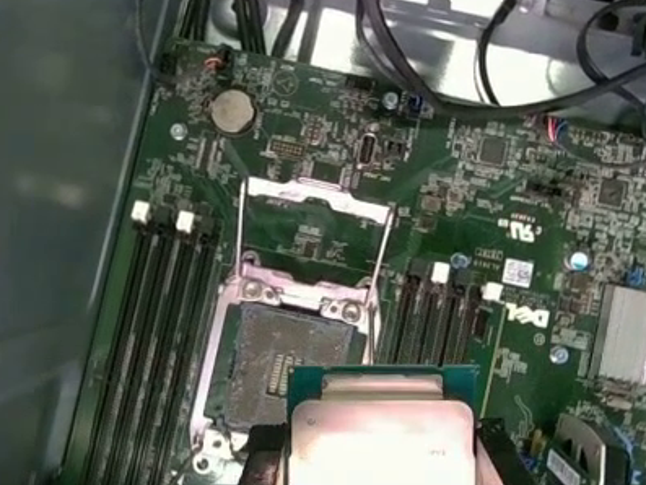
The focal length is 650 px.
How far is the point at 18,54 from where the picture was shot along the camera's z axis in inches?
6.93

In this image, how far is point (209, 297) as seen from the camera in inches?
11.88

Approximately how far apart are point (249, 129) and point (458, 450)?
0.192 meters

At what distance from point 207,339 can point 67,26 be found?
0.502ft

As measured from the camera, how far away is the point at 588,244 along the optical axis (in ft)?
0.972

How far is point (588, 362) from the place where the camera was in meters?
0.296

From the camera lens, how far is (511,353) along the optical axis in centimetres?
29.8

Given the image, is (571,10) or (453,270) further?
(571,10)

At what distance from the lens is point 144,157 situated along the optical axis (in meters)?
0.304

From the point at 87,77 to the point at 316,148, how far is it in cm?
10.9

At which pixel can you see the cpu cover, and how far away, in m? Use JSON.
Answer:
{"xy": [321, 189], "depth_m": 0.301}

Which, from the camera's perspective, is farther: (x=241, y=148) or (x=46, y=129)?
(x=241, y=148)

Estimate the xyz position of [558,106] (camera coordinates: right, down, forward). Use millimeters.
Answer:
(107, -61, 285)

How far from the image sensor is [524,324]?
0.298 m

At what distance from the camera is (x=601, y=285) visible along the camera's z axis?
29.6cm

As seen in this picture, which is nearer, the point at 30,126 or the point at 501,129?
the point at 30,126

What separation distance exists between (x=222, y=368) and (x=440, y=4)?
0.185m

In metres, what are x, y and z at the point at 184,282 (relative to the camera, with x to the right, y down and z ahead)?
(-0.063, 0.018, 0.301)
